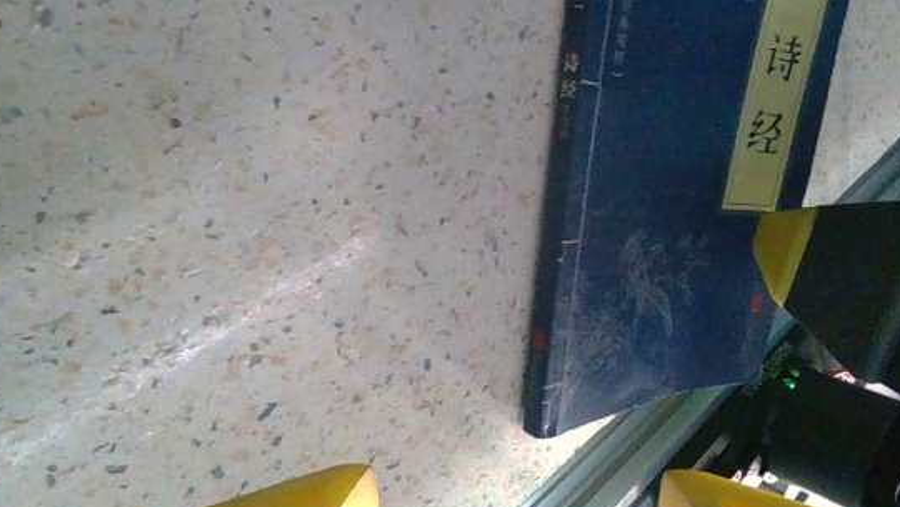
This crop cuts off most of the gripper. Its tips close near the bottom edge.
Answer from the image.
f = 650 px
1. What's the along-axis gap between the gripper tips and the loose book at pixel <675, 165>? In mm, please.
~154 mm
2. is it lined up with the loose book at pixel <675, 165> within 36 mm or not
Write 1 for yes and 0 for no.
0
